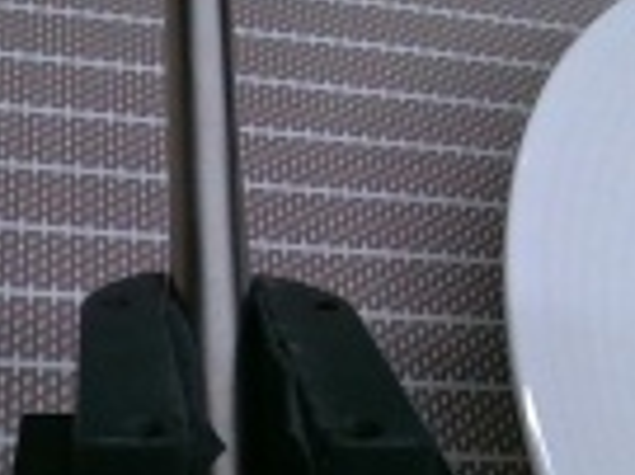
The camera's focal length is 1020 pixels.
the spot at pixel x=439, y=30 z-depth:
23 centimetres
the spot at pixel x=289, y=336–the knife at pixel x=199, y=105 distance:
3 centimetres
the knife at pixel x=199, y=105 depth:
10 centimetres
spatial distance the spot at pixel x=406, y=439 to the spot at pixel x=25, y=340:
9 centimetres
the spot at pixel x=152, y=190 distance to camera:
18 centimetres
